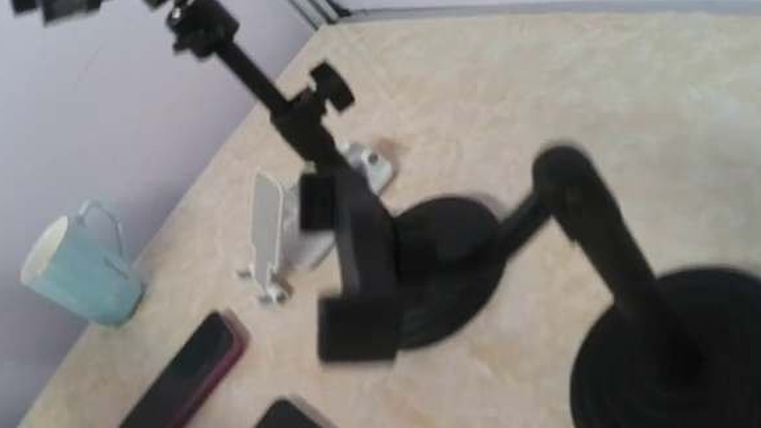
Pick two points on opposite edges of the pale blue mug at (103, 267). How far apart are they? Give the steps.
True size ≈ 12.4 cm
Edges: (43, 233), (144, 291)
Size in the image = √((144 - 43)² + (291 - 233)²) = 116 px
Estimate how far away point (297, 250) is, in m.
0.54
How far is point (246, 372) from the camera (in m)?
0.50
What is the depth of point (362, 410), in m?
0.41
